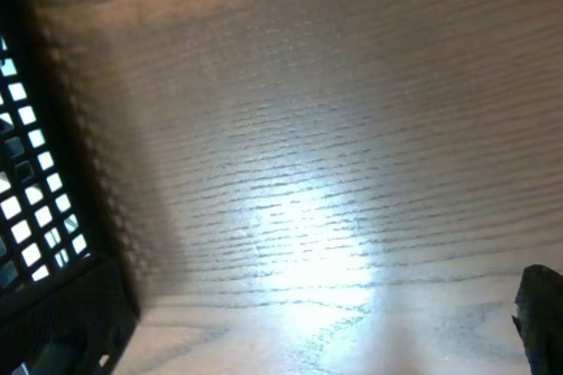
To line the gripper up with the black basket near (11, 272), it needs to move 13 centimetres to the left.
The approach depth from the fingertips to the black basket is about 7 centimetres.
